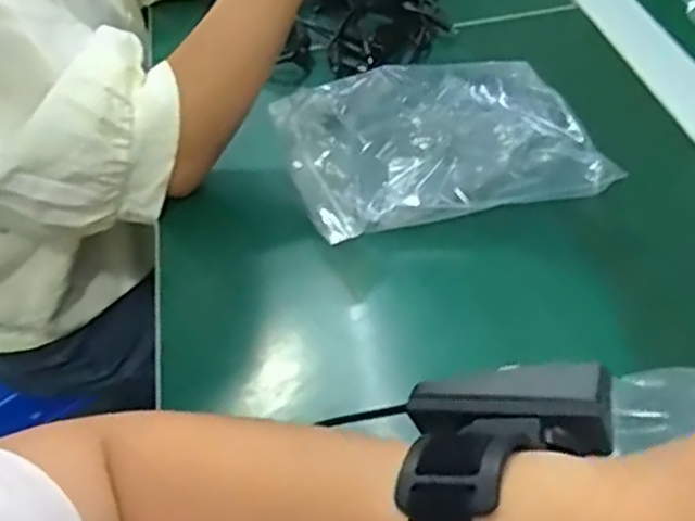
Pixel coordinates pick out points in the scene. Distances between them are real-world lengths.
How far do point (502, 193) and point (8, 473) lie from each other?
0.345m

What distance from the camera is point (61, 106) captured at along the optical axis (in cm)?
43.5

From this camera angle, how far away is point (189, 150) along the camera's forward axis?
50.1cm

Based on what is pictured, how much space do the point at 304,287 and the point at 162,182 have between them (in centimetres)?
12.3

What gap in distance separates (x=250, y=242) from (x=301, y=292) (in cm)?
8.8

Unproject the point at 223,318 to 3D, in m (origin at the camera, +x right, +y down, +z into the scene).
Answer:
(-0.106, 0.050, 0.633)

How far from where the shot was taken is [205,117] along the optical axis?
1.620 feet

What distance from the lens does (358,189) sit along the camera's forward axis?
19.63 inches

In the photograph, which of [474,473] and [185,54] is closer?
[474,473]

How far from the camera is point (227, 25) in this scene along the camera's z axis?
1.588ft

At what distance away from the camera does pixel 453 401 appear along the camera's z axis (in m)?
0.273

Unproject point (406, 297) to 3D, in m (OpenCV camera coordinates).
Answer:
(0.042, 0.027, 0.527)

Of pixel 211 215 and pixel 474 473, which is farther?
pixel 211 215

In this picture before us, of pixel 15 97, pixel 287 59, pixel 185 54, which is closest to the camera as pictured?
pixel 15 97

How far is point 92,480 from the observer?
10.90 inches

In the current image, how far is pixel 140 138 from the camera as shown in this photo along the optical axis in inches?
18.81

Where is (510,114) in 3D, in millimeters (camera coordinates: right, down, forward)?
(124, -111, 562)

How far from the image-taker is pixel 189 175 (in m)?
0.520

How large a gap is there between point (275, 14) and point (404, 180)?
14.1 cm

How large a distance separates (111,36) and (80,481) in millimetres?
300

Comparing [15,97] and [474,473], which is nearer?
[474,473]

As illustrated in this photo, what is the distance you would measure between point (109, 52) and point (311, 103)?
154 millimetres

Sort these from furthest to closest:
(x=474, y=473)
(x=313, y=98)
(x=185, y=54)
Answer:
(x=313, y=98)
(x=185, y=54)
(x=474, y=473)
